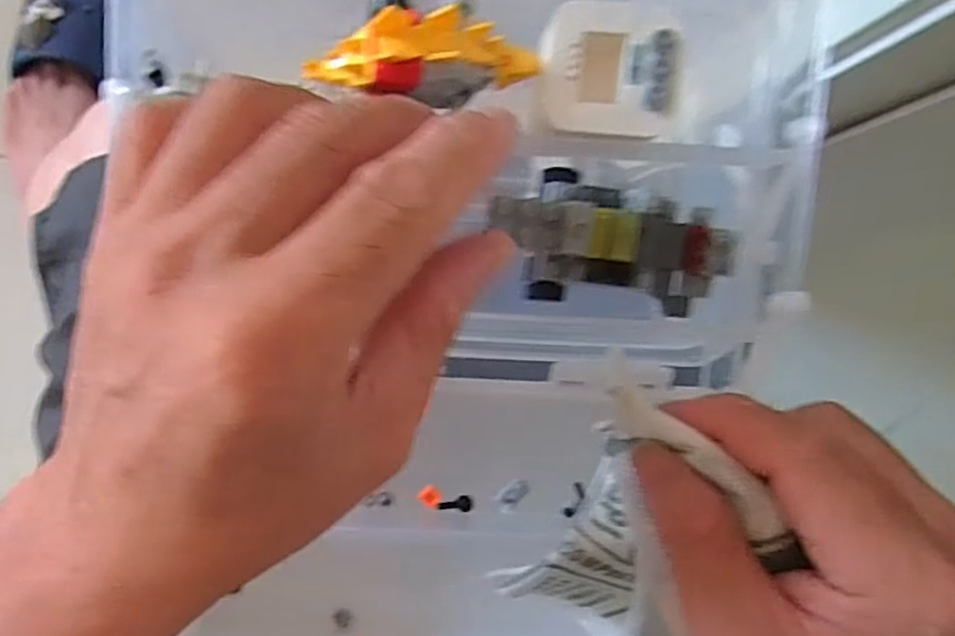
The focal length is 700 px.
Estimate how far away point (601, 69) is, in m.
0.217
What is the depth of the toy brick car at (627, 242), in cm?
23.7
